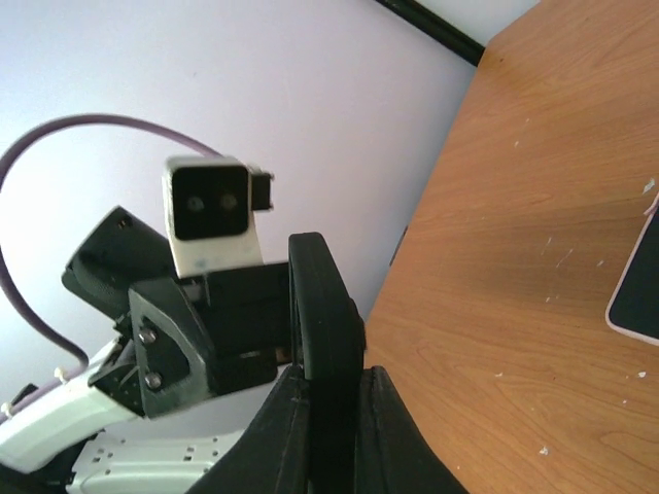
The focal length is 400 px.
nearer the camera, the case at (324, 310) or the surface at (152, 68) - The case at (324, 310)
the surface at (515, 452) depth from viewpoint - 32 cm
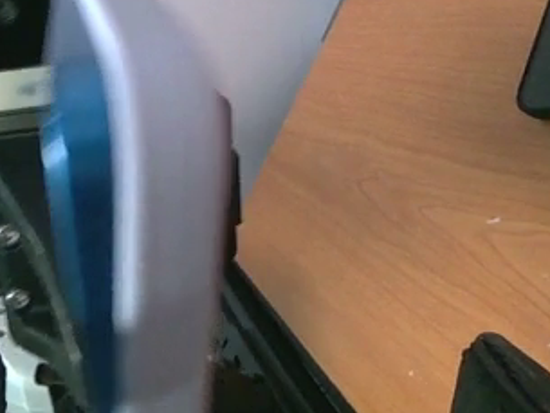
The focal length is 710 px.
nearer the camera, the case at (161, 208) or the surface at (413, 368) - The case at (161, 208)
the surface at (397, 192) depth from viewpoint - 48 cm
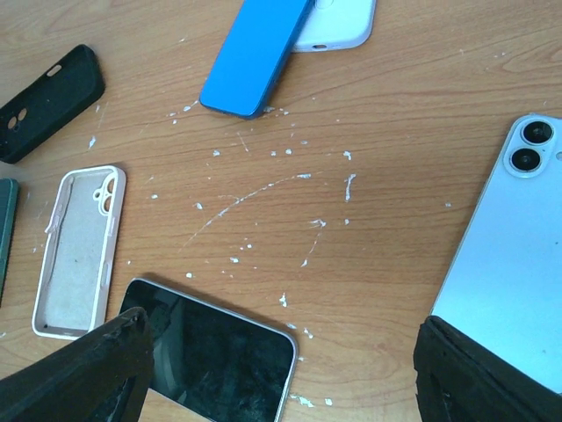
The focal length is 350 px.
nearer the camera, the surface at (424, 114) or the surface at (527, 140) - The surface at (527, 140)
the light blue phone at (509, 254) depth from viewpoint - 19 cm
